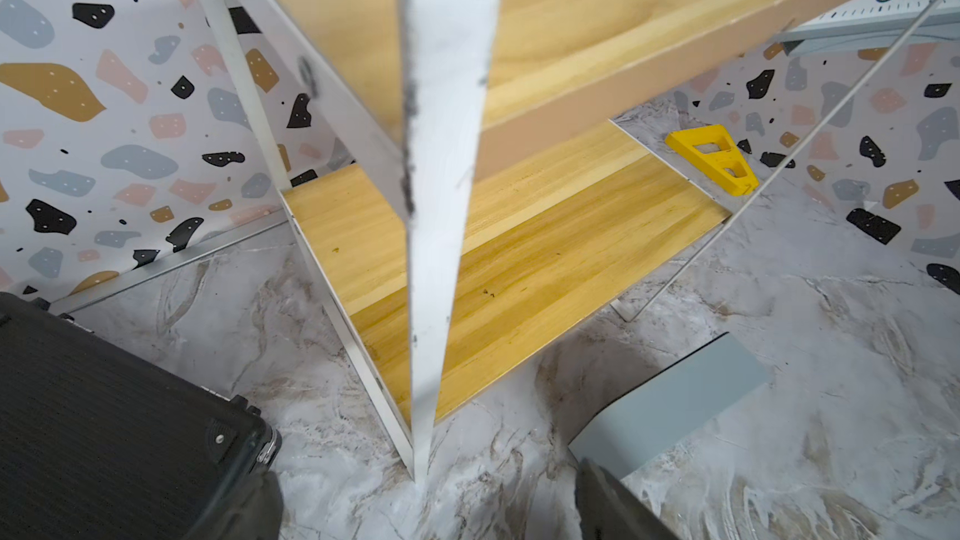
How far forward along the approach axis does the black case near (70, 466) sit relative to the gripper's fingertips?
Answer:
~12.2 cm
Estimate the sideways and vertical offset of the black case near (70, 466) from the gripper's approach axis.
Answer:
left 26.2 cm, down 15.1 cm
